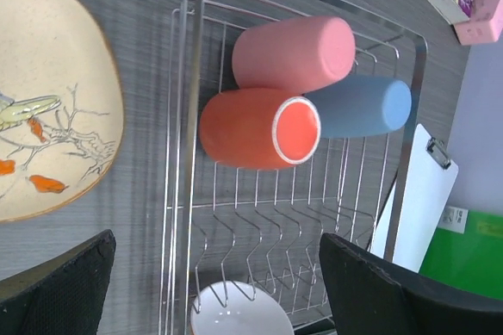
**Question:** Sliding the light blue cup at (362, 106) away from the mug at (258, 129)? Push it right or left, as the camera sees it?
**Answer:** right

**Question:** To set a cup at the far right of the pair in the image, next to which object should it go, the mug or the light blue cup at (362, 106)?
**Answer:** the light blue cup

**Question:** If this image is rotated 90 degrees counterclockwise, would the pink cup at (301, 54) end up above or below the gripper?
**Answer:** above

**Question:** If the frame stays fixed, which way must the picture move to put the cream floral plate at (39, 112) in the centre, right or left?
**Answer:** right

